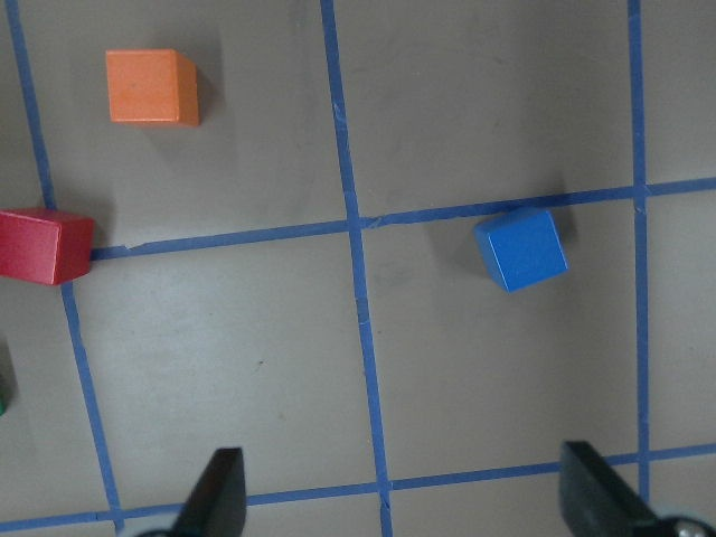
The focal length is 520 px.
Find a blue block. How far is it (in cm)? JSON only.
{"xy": [518, 243], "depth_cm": 38.3}
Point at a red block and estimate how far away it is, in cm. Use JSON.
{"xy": [46, 245], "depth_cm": 38.1}
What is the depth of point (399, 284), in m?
0.438
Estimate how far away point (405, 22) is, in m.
0.403
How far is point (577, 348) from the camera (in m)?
0.450
